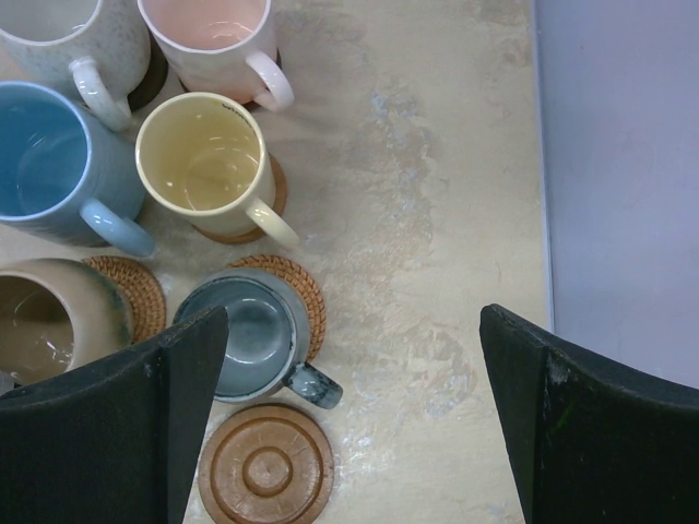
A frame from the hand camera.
A vertical partition drawn in the image halfway between the blue cup at <42, 201> and the grey-blue cup at <268, 317> splits the picture in two. Which part holds the blue cup at <42, 201>: right or left?
Answer: left
If the arm must approach the blue cup at <42, 201> from the side without crossing over the grey-blue cup at <268, 317> in the image, should it come from the right or left?
Answer: left
